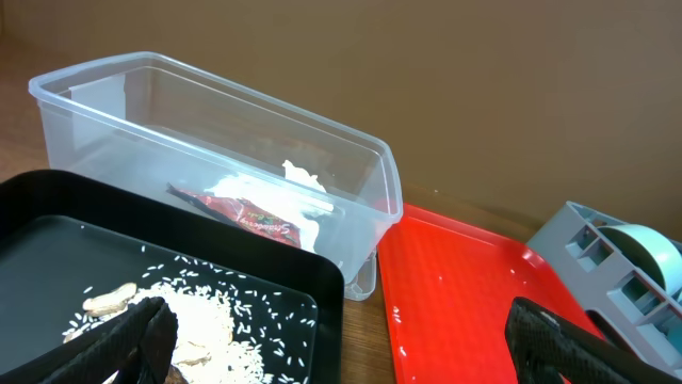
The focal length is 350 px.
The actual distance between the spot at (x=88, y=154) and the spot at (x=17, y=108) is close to 20.9 centimetres.
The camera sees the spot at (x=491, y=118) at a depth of 58.7 centimetres.
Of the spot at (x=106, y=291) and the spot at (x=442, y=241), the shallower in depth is the spot at (x=106, y=291).
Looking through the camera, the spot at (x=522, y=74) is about 55.0 centimetres away.
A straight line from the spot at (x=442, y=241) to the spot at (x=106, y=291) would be 40.6 centimetres long.
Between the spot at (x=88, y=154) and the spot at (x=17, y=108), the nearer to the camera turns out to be the spot at (x=88, y=154).
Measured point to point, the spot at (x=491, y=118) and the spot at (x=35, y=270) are 61.2 centimetres apart.
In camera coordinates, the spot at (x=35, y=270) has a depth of 24.5 centimetres.
